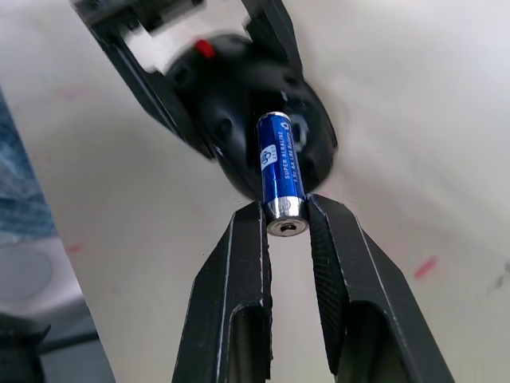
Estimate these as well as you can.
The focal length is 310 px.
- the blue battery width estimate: 1.3 centimetres
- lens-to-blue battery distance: 10.8 centimetres
